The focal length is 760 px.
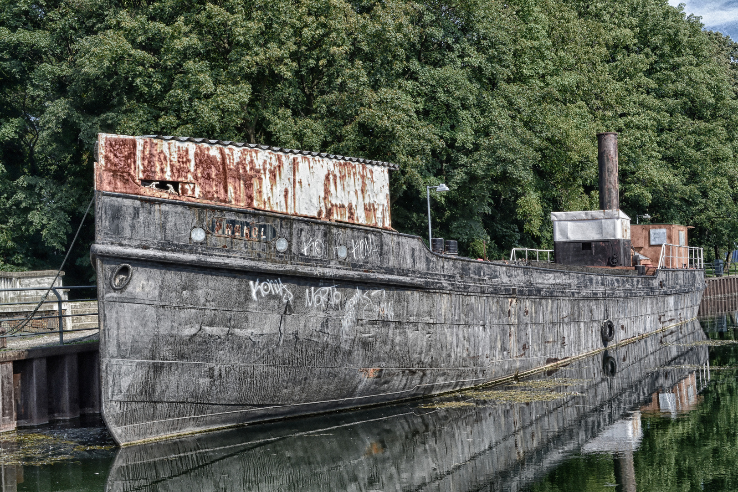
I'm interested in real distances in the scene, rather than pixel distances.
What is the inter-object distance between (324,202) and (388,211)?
1.33 metres

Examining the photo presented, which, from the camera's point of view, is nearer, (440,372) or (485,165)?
(440,372)

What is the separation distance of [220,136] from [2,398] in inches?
492

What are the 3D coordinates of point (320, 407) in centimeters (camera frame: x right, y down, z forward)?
(-67, 225, 1059)

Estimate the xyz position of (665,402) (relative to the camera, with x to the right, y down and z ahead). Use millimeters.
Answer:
(4452, 2351, 11438)

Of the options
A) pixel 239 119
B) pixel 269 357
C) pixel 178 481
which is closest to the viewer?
pixel 178 481

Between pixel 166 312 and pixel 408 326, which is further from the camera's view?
pixel 408 326

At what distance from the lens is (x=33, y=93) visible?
2409 centimetres

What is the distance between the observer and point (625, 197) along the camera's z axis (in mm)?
34531

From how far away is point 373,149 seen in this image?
23.0 meters

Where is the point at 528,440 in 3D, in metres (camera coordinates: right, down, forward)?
(1.91, 2.32, 9.11)

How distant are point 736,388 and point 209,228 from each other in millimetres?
8862

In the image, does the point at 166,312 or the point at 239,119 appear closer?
the point at 166,312

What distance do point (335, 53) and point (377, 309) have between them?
43.5 ft

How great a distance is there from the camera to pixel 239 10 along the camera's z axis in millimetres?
21594

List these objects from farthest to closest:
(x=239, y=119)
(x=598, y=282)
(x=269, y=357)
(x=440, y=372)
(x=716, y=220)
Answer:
(x=716, y=220), (x=239, y=119), (x=598, y=282), (x=440, y=372), (x=269, y=357)

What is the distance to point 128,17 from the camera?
73.0 ft

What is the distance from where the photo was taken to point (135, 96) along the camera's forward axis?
22.6 metres

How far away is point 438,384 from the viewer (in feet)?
39.4

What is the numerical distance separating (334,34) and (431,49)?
17.6 feet

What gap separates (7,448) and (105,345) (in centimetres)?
214

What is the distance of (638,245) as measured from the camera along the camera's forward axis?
2522 cm

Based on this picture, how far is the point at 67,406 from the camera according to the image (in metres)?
11.5
